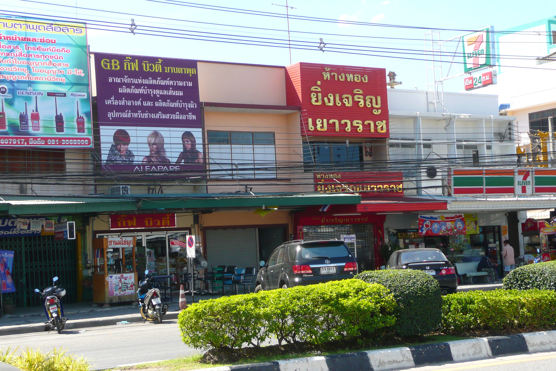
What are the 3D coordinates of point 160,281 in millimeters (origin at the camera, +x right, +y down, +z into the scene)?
(-4045, 3290, 18984)

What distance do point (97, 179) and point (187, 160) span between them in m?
3.14

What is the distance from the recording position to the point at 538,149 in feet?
94.7

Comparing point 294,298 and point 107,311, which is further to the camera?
point 107,311

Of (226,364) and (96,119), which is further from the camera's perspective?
(96,119)

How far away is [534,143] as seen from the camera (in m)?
29.1

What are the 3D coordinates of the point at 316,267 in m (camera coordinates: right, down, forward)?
(0.92, 1.99, 13.37)

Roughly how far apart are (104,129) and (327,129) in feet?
28.7

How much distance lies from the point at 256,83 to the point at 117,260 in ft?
29.4

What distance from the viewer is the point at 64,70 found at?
18.2 m

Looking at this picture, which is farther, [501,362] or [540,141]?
[540,141]

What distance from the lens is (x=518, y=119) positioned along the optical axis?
3303cm

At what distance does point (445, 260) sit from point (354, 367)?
31.5ft

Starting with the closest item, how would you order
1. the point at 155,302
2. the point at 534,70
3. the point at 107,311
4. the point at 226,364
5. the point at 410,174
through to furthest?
the point at 226,364 < the point at 155,302 < the point at 107,311 < the point at 410,174 < the point at 534,70

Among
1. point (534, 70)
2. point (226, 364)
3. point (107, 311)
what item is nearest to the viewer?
point (226, 364)

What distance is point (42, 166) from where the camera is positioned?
18.4 meters

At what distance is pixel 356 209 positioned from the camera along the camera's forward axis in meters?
20.6

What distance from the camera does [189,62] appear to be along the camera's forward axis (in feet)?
67.0

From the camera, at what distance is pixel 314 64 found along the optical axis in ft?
73.1

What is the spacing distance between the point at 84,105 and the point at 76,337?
889 cm

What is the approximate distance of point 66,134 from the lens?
1791cm

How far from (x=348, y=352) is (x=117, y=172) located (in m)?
12.7

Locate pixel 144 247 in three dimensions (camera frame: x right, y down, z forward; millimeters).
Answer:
(-4833, 2252, 20062)
